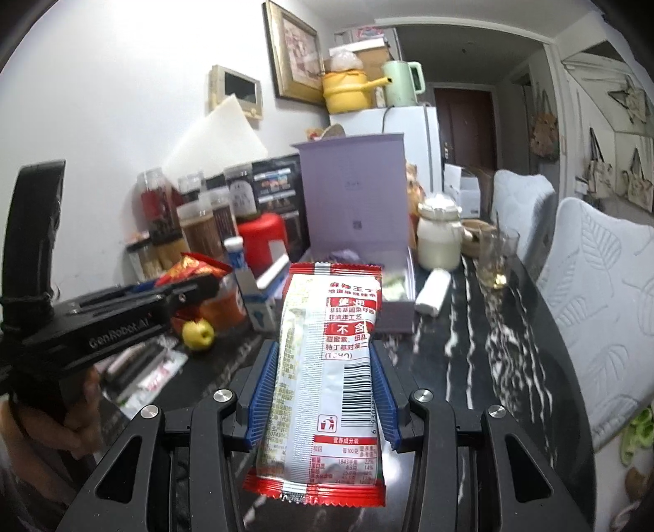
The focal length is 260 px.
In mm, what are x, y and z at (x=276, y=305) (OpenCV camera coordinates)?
(-82, 63, 404)

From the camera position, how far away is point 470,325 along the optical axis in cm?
34.9

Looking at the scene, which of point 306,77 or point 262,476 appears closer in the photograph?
point 262,476

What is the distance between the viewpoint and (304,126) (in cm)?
102.2

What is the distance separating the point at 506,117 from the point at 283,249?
3.725 metres

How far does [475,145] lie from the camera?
2.990 meters

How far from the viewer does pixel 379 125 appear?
1.016 m

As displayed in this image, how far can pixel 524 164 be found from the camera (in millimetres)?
2229

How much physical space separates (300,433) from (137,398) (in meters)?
0.359

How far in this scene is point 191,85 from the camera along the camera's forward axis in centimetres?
46.1

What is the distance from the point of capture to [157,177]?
399mm

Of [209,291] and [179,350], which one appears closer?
[209,291]

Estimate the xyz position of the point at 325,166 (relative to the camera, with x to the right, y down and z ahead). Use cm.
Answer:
(-0.2, -20.8, 50.6)

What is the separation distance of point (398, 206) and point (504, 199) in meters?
0.560

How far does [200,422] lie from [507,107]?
3.946m

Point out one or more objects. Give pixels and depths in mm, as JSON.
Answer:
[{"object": "long white-and-red packet", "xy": [329, 369], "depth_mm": 107}]

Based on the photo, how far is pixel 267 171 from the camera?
0.537 meters

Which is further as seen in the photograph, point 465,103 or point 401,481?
point 465,103
